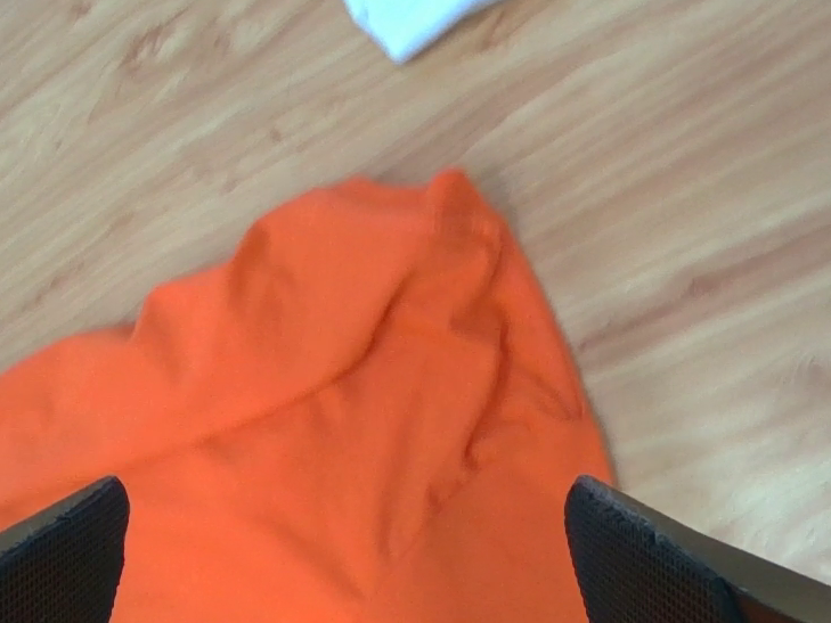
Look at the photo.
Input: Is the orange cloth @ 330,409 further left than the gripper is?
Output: yes
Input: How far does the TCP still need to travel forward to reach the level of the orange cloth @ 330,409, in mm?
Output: approx. 157 millimetres
